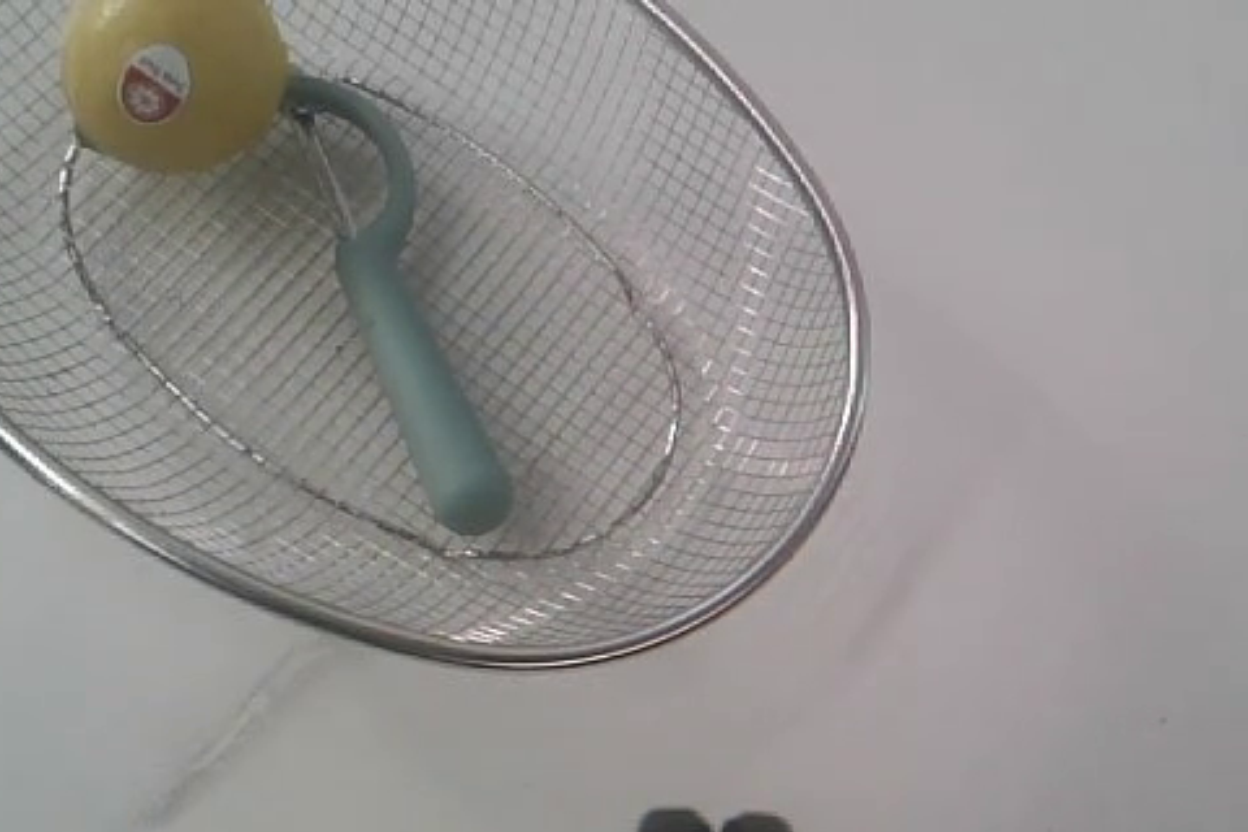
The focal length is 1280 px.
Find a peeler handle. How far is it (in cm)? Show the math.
Pixel: (464, 479)
Opposite edges: (363, 240), (486, 530)
Apparent span = √((486 − 363)² + (530 − 240)²) = 315 px
Physical span ≈ 10.0 cm
Distance from the camera = focal length × physical span / apparent span = 1280 × 10.0 / 315 = 40.6 cm
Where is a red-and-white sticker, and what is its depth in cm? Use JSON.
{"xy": [157, 76], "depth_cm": 36.7}
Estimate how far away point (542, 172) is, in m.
0.432
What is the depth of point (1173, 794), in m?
0.409
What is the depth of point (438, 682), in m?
0.389
